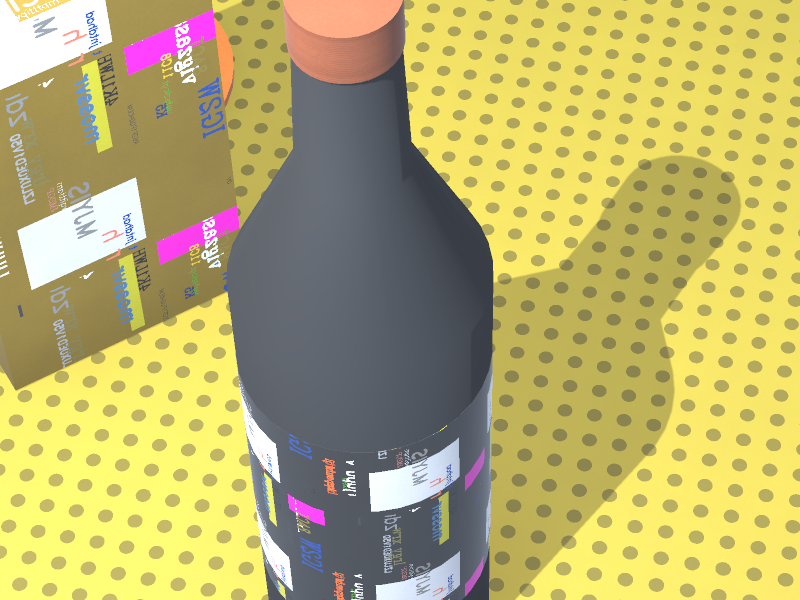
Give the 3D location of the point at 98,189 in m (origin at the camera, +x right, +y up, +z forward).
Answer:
(-0.103, 0.038, 0.844)

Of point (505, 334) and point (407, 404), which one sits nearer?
point (407, 404)

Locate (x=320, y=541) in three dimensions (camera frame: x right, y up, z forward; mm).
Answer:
(-24, -74, 754)

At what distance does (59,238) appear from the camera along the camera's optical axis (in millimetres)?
852

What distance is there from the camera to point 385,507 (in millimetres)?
733

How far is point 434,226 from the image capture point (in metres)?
0.667

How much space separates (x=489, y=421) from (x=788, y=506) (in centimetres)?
16.6

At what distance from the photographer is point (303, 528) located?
753mm

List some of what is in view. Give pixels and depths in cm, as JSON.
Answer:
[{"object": "bottle", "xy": [363, 335], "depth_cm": 67.1}]

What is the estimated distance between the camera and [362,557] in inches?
29.76

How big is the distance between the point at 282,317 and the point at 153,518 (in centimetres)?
21.5

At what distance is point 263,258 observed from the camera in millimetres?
675

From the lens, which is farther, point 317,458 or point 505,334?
point 505,334

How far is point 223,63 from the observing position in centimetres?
99.0

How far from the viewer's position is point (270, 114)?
97.9 centimetres

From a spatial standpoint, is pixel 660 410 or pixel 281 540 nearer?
pixel 281 540

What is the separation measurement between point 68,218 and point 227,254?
8.2cm

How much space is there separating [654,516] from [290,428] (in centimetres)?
20.3
